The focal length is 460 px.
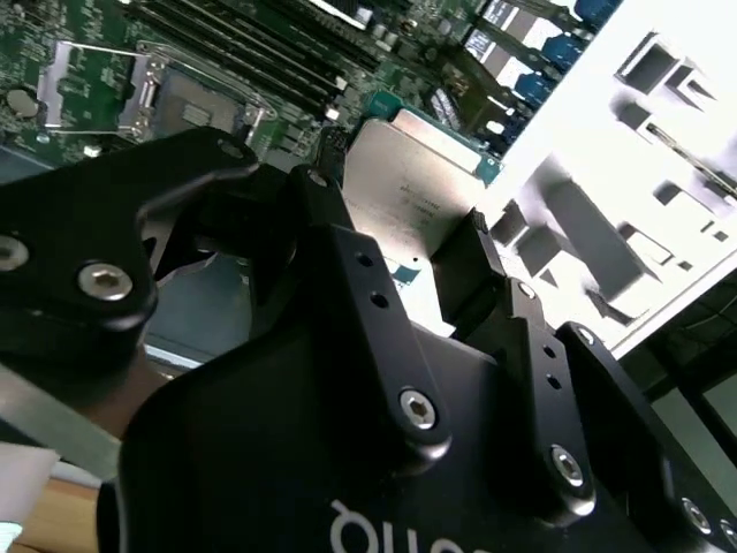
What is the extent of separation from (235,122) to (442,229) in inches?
9.67

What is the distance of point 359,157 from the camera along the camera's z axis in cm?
13.7

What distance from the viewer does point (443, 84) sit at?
0.307 m

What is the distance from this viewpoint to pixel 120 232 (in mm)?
72

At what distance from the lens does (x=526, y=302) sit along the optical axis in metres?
0.122

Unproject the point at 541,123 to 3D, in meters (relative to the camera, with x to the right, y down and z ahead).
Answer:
(0.075, -0.065, 0.194)

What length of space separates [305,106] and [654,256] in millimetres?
345

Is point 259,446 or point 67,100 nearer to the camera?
point 259,446

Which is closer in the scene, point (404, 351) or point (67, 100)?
point (404, 351)

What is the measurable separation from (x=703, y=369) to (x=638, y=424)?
5.236ft

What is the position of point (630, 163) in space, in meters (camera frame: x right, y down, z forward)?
(0.222, -0.094, 0.380)

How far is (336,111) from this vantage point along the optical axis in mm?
322

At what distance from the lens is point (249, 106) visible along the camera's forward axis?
334mm

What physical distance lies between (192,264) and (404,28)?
26.4cm

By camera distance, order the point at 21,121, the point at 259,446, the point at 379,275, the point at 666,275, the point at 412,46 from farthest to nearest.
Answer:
the point at 666,275 > the point at 21,121 > the point at 412,46 > the point at 379,275 > the point at 259,446

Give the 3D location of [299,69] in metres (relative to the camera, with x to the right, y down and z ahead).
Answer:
(-0.046, -0.144, 0.319)

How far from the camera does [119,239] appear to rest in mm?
70

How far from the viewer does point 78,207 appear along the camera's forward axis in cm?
7.1

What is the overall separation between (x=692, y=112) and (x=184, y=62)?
385 mm

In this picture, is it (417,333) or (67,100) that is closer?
(417,333)

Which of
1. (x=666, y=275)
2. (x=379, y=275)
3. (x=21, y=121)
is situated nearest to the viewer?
(x=379, y=275)

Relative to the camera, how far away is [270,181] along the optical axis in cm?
11.5

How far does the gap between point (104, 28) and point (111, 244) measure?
1.036 ft
